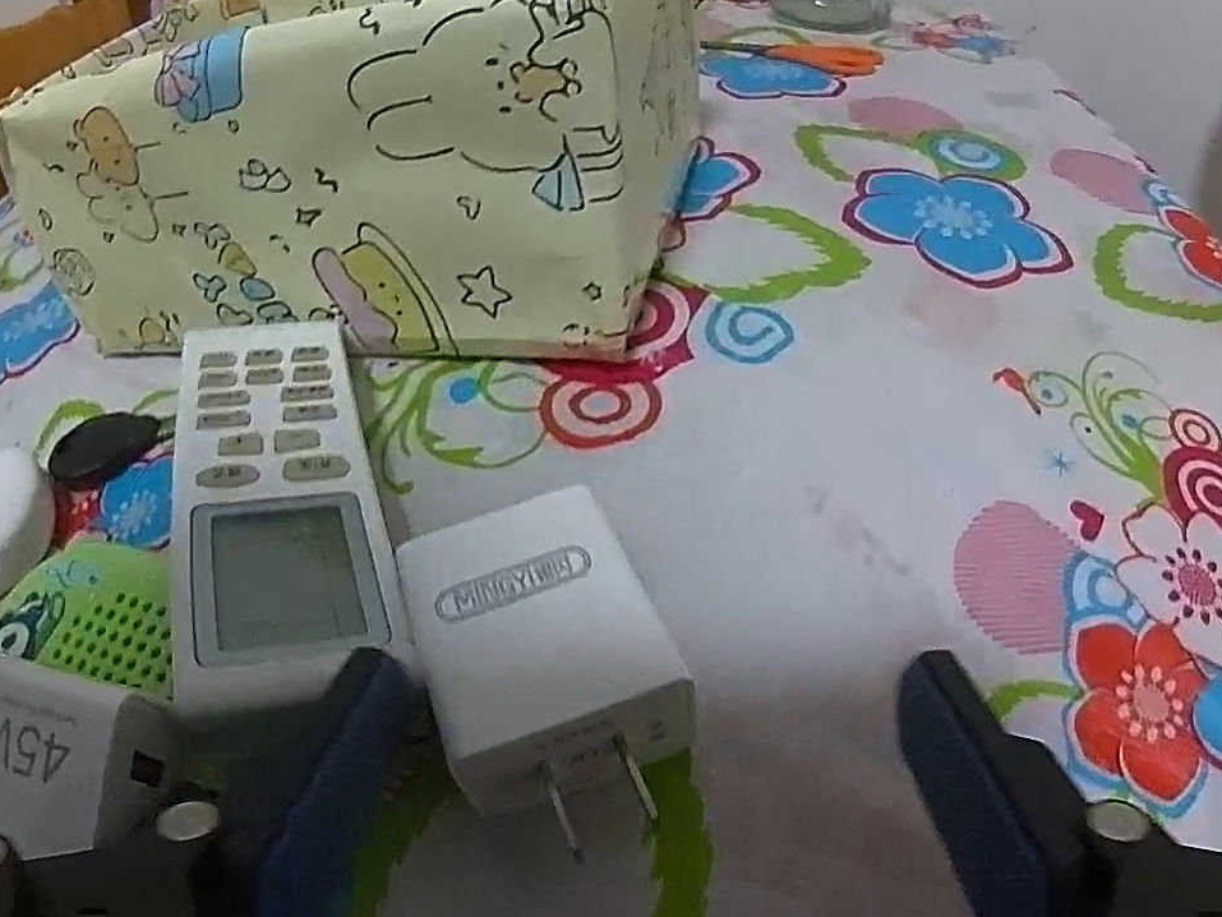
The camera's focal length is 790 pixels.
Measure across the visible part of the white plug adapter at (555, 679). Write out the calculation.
True span: about 5.0 cm
Edge pixels: (500, 511), (590, 785)
Span in the image = sqrt((590 - 500)^2 + (785 - 511)^2) = 288 px
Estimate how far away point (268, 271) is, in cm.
19.2
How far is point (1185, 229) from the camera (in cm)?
25.7
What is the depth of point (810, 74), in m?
0.374
